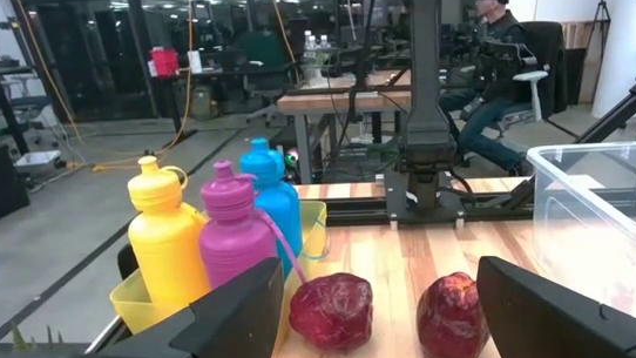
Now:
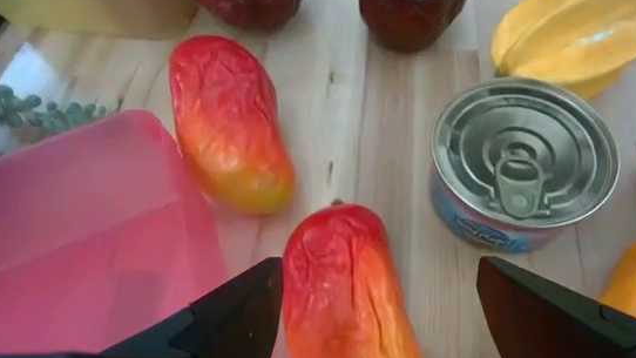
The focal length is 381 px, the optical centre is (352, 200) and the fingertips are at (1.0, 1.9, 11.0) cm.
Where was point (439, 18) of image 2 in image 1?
[479, 346]
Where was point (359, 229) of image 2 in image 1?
out of view
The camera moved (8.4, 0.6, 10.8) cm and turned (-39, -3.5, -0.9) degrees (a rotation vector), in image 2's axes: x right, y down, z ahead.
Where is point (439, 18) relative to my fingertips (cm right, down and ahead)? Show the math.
Match in image 1: (479, 346)
Lens distortion: small
Corrected for the turn = (479, 346) rotated by (39, 3.5, 0.9) degrees = (503, 78)
Parallax in x = 503 - 439 = 64 px
Pixels from centre = 503 - 352 = 151 px
Depth = (focal length · move right - pixels from centre · move ahead) / parallax = (381 · 8.4 - 151 · 10.8) / 64 = (3200.4 - 1630.8) / 64 = 1569.6 / 64 = 24.5 cm
Right of the camera = (x - centre x) · depth / focal length = (439 - 352) · 24.5 / 381 = 5.6 cm
Down from the camera = (y - centre y) · depth / focal length = (18 - 200) · 24.5 / 381 = -11.7 cm
Offset = (right, down, depth) - fingertips = (5.6, -11.7, 24.5) - (1.0, 1.9, 11.0) = (4.6, -13.6, 13.5) cm
Between the fingers? no
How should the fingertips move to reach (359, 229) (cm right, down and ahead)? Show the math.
Match in image 1: out of view, so can't triangulate
Depth by eye ≈ 16.4 cm
Right of the camera = (x - centre x) · depth / focal length = (359 - 352) · 16.4 / 381 = 0.3 cm
Down from the camera = (y - centre y) · depth / focal length = (229 - 200) · 16.4 / 381 = 1.2 cm
Offset = (right, down, depth) - fingertips = (0.3, 1.2, 16.4) - (1.0, 1.9, 11.0) = (-0.7, -0.7, 5.4) cm
Between the fingers? no
